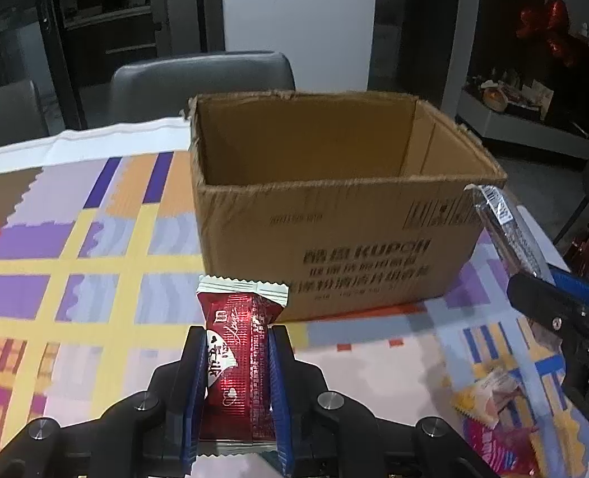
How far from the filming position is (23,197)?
413 millimetres

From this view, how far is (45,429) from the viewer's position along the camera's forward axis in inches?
2.03

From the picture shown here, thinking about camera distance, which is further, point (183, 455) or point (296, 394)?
point (296, 394)

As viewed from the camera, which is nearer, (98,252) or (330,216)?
(330,216)

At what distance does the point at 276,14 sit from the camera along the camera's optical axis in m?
1.119

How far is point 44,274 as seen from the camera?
310mm

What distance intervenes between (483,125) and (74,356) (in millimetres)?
2475

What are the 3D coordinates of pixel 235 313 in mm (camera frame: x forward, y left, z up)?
(113, 20, -25)

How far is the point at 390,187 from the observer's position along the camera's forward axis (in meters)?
0.208

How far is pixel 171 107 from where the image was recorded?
61.2cm

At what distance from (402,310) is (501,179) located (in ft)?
0.513

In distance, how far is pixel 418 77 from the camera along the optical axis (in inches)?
113.99

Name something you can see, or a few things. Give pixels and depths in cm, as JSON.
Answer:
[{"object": "red packet", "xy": [240, 356], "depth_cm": 10.5}]

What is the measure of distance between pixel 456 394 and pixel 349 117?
27.8 cm

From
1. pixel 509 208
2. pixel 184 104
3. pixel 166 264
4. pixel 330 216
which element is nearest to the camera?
pixel 509 208

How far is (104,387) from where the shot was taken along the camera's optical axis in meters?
0.234

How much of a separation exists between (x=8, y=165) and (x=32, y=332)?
444 mm

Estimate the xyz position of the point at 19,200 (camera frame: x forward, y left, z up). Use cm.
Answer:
(40.8, 42.0, 6.6)
